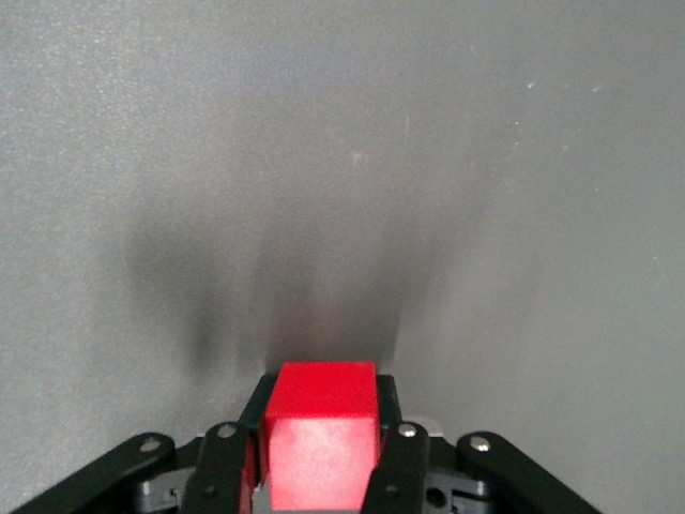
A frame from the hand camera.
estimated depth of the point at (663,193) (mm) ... 212
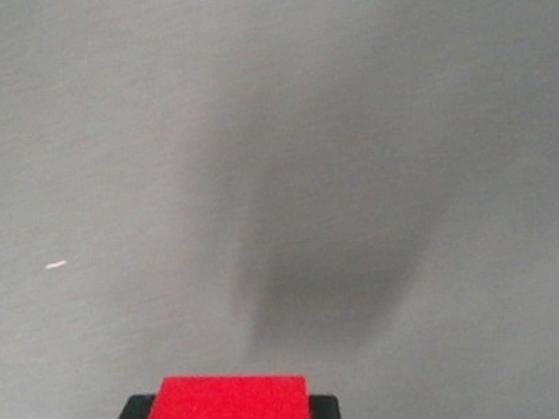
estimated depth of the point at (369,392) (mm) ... 218
